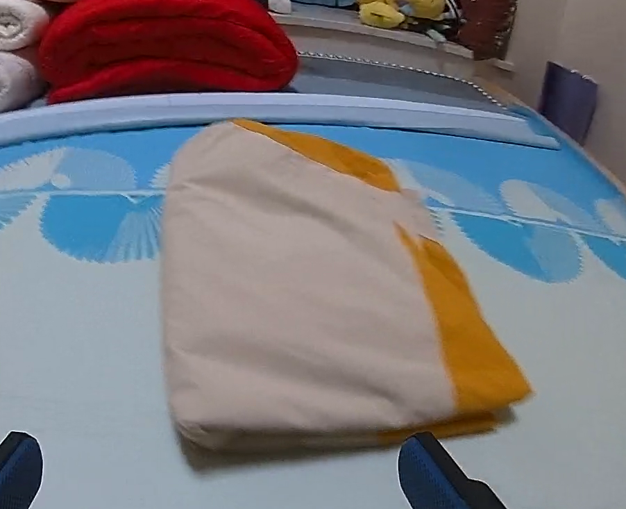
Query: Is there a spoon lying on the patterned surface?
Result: No, there is no spoon on it.
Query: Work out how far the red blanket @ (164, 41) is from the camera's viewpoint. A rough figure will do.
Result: Looks like 76 centimetres.
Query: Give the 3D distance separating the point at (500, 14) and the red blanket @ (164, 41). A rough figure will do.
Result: My estimate is 117 centimetres.
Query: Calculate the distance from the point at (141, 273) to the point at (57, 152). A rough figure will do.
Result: Looks like 38 centimetres.
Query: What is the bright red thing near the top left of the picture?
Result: A folded red blanket
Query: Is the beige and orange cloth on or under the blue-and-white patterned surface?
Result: On
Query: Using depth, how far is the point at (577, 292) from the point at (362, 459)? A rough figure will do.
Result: Roughly 43 centimetres in a straight line.
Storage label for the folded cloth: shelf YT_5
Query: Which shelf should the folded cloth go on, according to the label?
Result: The folded cloth should go on shelf YT_5.
